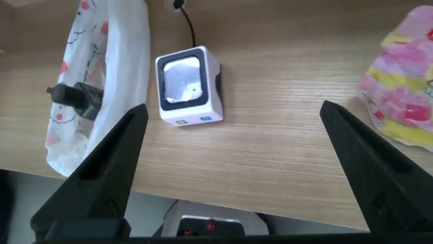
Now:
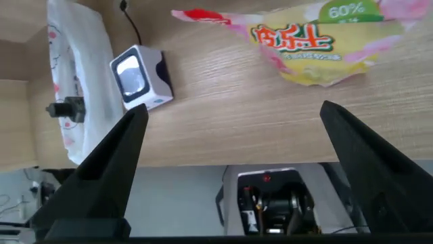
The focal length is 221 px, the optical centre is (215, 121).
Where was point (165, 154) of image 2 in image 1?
[193, 185]
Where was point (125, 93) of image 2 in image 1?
[167, 98]
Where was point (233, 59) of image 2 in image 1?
[314, 96]
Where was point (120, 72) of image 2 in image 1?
[166, 73]
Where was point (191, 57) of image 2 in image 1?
[257, 80]
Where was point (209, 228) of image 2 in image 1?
out of view
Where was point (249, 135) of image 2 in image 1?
[319, 186]
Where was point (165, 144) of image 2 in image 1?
[196, 173]
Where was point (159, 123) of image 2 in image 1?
[194, 144]
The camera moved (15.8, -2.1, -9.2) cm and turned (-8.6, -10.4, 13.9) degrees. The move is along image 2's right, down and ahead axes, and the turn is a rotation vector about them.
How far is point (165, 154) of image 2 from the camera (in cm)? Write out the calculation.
Same point in image 1: (193, 185)
Lens distortion: small
Corrected for the turn = (193, 185) rotated by (8.6, 10.4, -13.9) degrees = (245, 149)
Parallax in x = 245 - 165 = 80 px
Pixels from centre = 245 - 215 = 30 px
Depth = (focal length · move right - pixels from centre · move ahead) / parallax = (221 · 15.8 - 30 · (-9.2)) / 80 = (3491.8 - (-276)) / 80 = 3767.8 / 80 = 47.1 cm
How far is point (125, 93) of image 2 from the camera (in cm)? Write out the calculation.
Same point in image 1: (167, 98)
Lens distortion: small
Corrected for the turn = (167, 98) rotated by (8.6, 10.4, -13.9) degrees = (199, 72)
Parallax in x = 199 - 125 = 74 px
Pixels from centre = 199 - 215 = -16 px
Depth = (focal length · move right - pixels from centre · move ahead) / parallax = (221 · 15.8 - (-16) · (-9.2)) / 74 = (3491.8 - 147.2) / 74 = 3344.6 / 74 = 45.2 cm
